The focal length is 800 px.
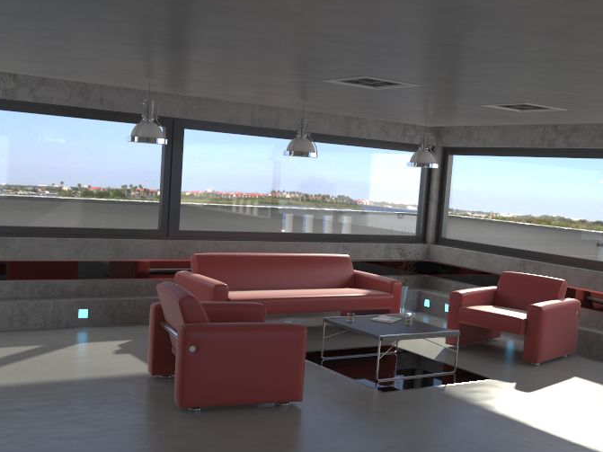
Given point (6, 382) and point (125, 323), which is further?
point (125, 323)

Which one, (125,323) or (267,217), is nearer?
(125,323)

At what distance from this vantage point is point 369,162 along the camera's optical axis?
1160cm

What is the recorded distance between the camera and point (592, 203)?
9916 mm

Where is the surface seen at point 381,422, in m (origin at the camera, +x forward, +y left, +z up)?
(6.13, -0.62, -1.53)

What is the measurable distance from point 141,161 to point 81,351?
2.78 meters

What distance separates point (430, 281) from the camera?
476 inches

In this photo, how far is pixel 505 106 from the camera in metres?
7.53

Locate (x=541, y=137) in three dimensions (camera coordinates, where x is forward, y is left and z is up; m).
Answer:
(10.40, -3.14, 1.15)

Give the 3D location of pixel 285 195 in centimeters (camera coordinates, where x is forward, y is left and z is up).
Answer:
(1087, 22, 41)

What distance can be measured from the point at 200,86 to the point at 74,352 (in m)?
2.85

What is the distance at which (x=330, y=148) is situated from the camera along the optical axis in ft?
36.8

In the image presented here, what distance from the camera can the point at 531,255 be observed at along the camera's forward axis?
419 inches

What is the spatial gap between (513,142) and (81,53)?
660 cm

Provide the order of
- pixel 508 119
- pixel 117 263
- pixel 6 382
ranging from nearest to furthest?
pixel 6 382 < pixel 508 119 < pixel 117 263

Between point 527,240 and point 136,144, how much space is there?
5.31 metres

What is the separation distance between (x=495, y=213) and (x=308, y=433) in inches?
251

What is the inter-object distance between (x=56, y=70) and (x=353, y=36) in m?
3.77

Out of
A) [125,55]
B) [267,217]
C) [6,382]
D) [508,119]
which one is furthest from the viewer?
[267,217]

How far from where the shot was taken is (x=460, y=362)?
8448mm

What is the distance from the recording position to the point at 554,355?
28.6 feet

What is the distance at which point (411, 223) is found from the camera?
1213 centimetres

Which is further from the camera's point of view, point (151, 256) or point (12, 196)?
point (151, 256)
